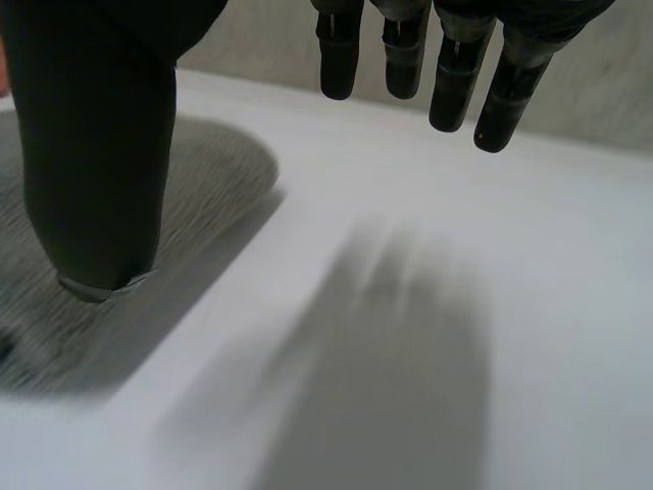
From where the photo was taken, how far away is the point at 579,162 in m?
0.503

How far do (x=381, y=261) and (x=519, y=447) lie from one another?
12.7 centimetres

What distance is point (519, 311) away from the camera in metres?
0.225

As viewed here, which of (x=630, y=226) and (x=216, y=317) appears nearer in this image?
(x=216, y=317)

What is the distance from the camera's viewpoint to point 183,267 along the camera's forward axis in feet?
0.740

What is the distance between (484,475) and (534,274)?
15.5 centimetres

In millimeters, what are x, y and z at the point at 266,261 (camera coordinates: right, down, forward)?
(-33, 12, 241)

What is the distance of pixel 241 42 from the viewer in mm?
718

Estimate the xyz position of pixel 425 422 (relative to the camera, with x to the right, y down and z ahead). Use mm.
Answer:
(41, 71, 158)

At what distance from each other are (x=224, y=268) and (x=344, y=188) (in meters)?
0.149

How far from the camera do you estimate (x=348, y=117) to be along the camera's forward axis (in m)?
0.567

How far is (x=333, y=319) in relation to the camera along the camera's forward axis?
0.204 meters

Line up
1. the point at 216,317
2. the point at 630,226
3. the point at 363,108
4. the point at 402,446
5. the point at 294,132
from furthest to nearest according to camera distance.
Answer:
the point at 363,108 > the point at 294,132 > the point at 630,226 > the point at 216,317 > the point at 402,446

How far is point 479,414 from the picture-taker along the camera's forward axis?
164 mm

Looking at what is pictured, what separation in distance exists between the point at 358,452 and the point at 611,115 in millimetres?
640

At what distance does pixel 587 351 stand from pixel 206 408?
186 millimetres

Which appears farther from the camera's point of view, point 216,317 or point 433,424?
point 216,317

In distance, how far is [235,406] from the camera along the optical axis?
154mm

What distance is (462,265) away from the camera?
25.9cm

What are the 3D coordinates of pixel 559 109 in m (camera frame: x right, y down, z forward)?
(0.351, -0.196, 0.591)

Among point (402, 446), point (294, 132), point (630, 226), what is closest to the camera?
point (402, 446)

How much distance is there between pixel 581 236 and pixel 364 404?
251 millimetres
